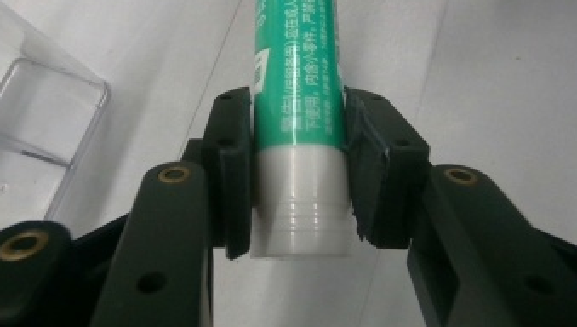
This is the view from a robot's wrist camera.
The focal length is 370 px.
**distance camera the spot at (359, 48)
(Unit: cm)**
16.5 cm

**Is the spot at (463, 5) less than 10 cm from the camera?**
Nope

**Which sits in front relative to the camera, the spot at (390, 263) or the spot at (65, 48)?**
The spot at (390, 263)

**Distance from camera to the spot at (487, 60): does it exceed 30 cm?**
Nope

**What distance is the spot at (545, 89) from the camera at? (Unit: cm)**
15.4 cm

